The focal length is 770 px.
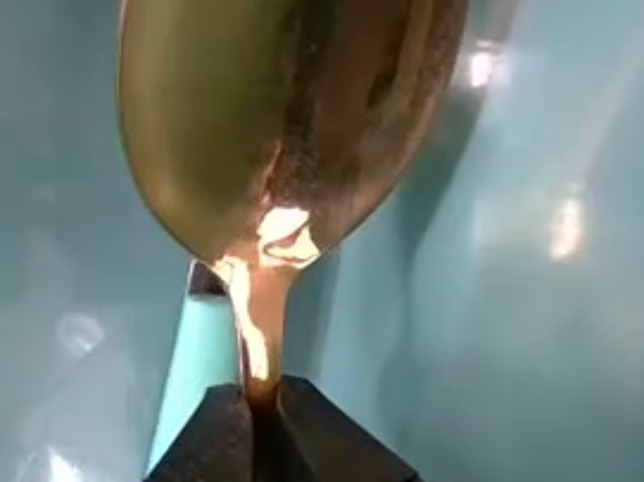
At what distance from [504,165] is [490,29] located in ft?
0.078

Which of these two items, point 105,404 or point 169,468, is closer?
point 169,468

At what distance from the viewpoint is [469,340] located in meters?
0.156

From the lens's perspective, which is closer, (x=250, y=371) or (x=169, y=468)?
(x=169, y=468)

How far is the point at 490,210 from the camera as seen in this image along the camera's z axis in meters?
0.149

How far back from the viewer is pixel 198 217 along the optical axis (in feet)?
0.322

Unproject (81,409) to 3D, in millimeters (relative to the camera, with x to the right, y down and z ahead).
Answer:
(-48, 34, 148)

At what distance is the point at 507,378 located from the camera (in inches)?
6.26

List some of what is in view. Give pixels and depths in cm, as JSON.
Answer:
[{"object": "spoon", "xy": [300, 36], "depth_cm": 9.4}]

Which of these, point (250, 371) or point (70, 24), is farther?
point (70, 24)

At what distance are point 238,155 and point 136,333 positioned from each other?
0.204 feet

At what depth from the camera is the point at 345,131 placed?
0.326ft

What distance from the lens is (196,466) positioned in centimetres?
7.6

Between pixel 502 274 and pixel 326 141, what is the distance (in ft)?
0.217

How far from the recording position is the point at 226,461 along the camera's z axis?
7.8cm

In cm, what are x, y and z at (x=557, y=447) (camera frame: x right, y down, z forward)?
(4.6, 4.2, 16.4)

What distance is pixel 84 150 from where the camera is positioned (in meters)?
0.136
